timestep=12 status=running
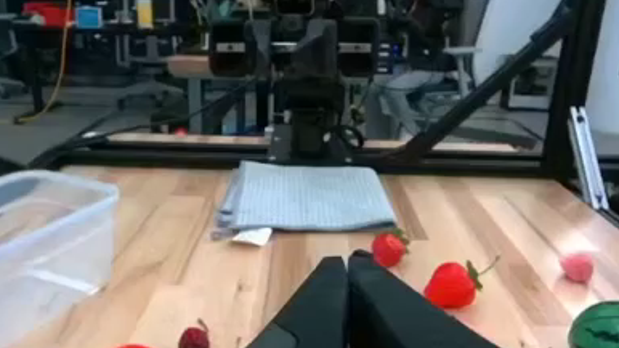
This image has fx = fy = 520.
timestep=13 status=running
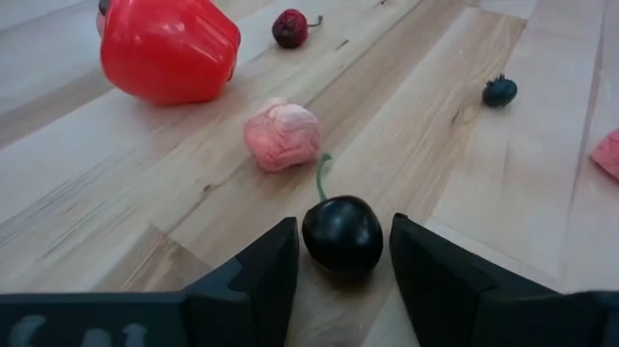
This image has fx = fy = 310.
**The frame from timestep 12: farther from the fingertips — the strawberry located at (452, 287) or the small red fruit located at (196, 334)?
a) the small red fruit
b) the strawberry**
b

